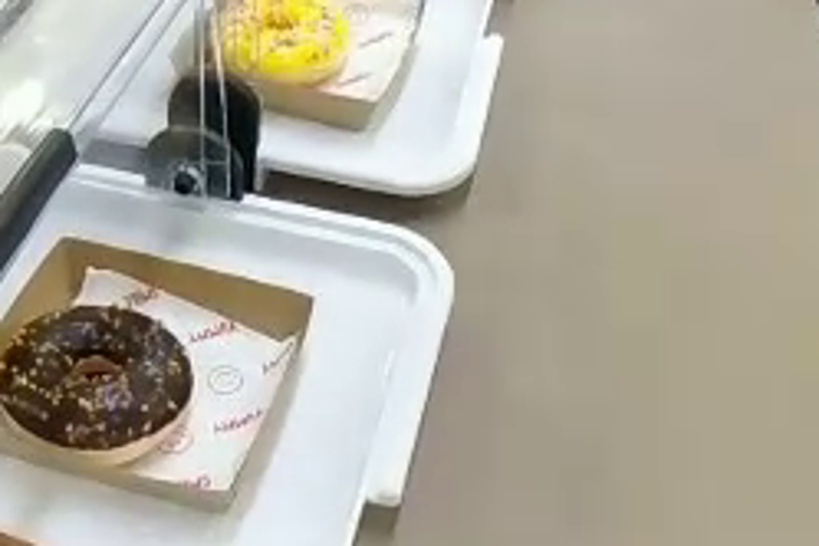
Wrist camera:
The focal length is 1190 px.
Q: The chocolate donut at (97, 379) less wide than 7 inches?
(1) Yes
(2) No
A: 1
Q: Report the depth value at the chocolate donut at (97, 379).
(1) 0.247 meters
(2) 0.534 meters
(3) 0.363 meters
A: 2
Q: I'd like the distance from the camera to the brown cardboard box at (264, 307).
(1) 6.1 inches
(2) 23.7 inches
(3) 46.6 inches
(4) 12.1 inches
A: 2
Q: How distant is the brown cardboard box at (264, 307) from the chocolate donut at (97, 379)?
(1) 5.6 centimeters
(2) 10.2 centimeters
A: 2
